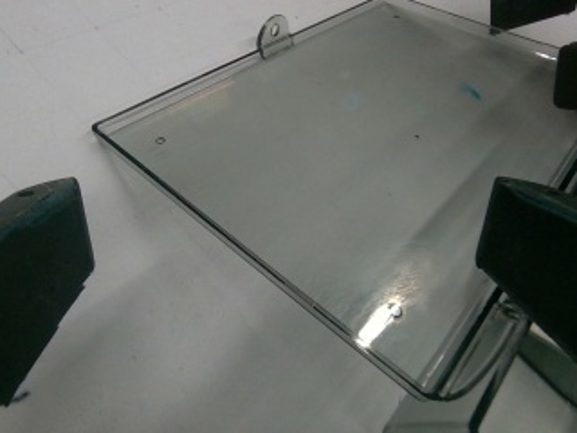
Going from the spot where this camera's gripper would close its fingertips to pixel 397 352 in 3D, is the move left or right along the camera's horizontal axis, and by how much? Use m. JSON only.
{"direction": "right", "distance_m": 0.036}

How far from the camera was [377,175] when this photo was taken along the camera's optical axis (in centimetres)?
15.9

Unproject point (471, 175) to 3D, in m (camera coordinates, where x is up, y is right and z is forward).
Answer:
(0.018, 0.080, 0.176)

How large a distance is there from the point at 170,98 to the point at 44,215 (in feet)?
0.305

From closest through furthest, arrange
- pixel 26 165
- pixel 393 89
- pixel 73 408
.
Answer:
pixel 73 408
pixel 26 165
pixel 393 89

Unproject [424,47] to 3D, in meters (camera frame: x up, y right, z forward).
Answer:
(0.091, 0.073, 0.214)

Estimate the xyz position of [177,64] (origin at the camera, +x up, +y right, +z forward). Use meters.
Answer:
(0.061, -0.045, 0.155)

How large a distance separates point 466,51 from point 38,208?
0.769ft

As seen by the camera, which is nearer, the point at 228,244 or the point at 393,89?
the point at 228,244

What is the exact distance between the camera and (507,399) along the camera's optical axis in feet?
0.426

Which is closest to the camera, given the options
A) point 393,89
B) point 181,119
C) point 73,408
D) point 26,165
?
point 73,408

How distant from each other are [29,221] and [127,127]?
0.265 ft

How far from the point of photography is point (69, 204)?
0.233ft

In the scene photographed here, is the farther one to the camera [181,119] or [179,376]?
[181,119]

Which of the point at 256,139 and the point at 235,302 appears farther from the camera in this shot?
the point at 256,139

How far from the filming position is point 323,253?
0.442 feet

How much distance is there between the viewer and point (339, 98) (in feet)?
0.573

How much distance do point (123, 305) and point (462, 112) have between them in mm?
177

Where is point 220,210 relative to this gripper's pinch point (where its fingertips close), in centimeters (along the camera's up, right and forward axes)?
(-0.2, -2.1, 2.2)

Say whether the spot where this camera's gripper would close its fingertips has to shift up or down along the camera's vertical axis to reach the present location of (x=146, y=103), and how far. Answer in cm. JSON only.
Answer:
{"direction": "up", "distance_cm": 3.7}

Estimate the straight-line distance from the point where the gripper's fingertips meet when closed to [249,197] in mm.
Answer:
31

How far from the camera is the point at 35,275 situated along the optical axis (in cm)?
6.1

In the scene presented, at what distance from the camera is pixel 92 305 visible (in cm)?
10.4

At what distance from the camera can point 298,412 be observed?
10.8 cm

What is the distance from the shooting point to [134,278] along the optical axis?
11.1 cm

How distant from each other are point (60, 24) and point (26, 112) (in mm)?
46

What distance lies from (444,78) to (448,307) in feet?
0.412
